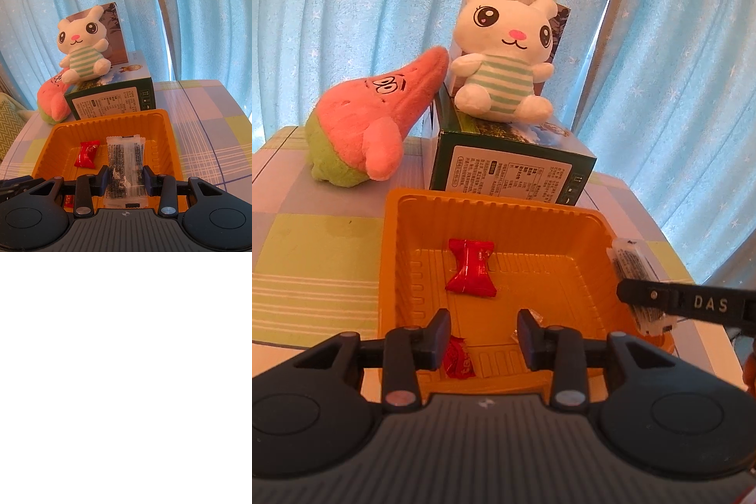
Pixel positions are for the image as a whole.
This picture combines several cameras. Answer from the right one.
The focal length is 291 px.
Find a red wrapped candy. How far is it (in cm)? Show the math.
Pixel: (471, 267)
Endpoints: (470, 295), (474, 240)
Size in the image = √((474 − 470)² + (295 − 240)²) = 55 px
True size ≈ 5.7 cm
Depth = focal length × true size / size in the image = 291 × 5.7 / 55 = 30.2 cm
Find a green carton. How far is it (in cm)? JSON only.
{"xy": [513, 171], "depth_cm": 33.4}
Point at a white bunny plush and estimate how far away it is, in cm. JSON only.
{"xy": [505, 62], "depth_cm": 27.0}
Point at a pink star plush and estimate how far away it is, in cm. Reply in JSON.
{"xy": [369, 128], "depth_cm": 31.5}
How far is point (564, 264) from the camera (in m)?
0.369
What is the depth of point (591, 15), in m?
0.394
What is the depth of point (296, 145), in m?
0.409
